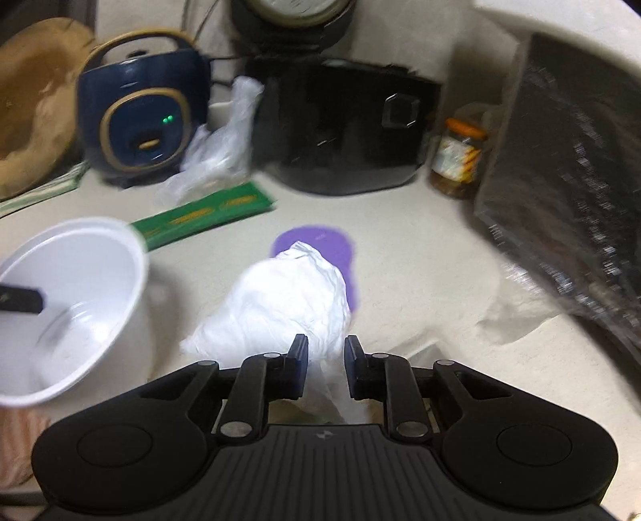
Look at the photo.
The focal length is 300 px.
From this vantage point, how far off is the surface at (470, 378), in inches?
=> 3.1 in
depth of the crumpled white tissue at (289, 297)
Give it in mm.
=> 148 mm
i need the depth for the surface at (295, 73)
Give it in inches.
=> 10.7 in
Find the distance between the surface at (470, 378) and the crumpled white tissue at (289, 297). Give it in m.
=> 0.095 m
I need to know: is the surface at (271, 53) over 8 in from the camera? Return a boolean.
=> true
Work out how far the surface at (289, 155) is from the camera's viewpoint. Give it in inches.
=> 13.1 in
